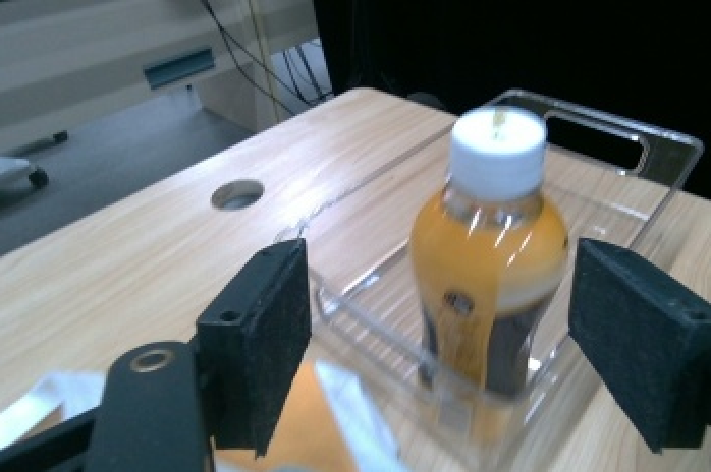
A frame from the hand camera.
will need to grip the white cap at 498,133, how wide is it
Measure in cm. About 2.8 centimeters across.
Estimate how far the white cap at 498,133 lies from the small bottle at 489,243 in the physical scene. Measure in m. Roughly 0.035 meters in a straight line.
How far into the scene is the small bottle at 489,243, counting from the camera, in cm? It's 14.5 centimeters away.
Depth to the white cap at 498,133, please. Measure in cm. The camera is 13.8 centimeters from the white cap at 498,133.
